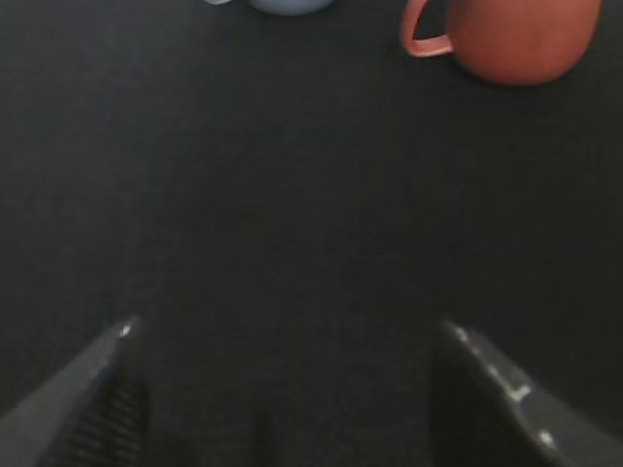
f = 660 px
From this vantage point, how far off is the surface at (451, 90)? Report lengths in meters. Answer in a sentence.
The surface at (451, 90) lies at roughly 0.429 m from the camera.
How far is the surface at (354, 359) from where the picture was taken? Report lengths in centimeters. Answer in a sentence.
Looking through the camera, the surface at (354, 359) is about 30.9 cm away.
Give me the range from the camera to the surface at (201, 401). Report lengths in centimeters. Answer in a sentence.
The distance from the camera to the surface at (201, 401) is 29.7 cm.
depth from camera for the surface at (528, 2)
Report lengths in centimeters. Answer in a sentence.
Relative to the camera, the surface at (528, 2) sits at a depth of 39.2 cm.
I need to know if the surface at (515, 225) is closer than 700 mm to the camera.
yes
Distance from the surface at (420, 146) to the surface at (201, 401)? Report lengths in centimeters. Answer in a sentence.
As the crow flies, the surface at (201, 401) to the surface at (420, 146) is 19.6 cm.
